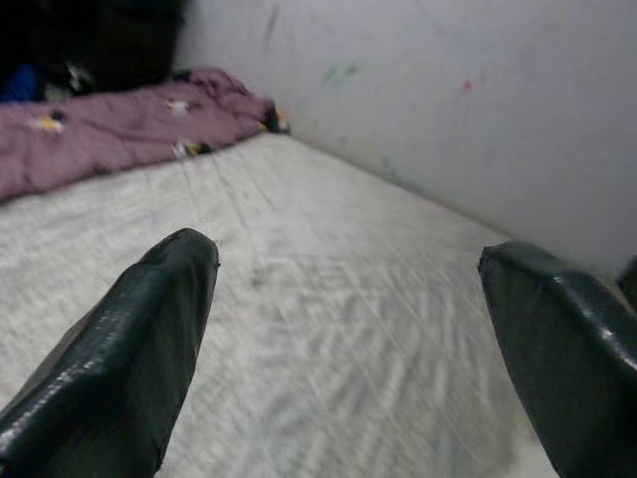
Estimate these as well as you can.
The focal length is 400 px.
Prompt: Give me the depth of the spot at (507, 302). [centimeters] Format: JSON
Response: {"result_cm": 8.9}

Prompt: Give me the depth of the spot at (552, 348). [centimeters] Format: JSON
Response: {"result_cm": 7.2}

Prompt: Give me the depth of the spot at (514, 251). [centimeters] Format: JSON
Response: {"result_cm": 9.0}

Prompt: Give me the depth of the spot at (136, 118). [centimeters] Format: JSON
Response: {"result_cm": 114.2}

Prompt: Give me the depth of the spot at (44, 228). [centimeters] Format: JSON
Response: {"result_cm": 67.8}

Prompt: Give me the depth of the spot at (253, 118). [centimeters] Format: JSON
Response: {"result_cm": 141.1}

